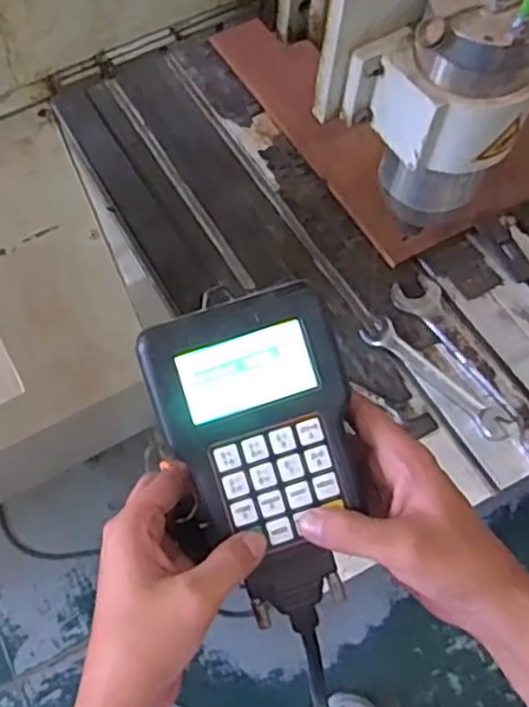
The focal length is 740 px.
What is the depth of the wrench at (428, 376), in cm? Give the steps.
Opposite edges: (375, 325), (512, 436)
True size parallel to the image plane ≈ 20.1 cm
Size in pixels = √((512 - 375)² + (436 - 325)²) = 176 px
Depth = focal length × true size / size in pixels = 740 × 20.1 / 176 = 84.5 cm
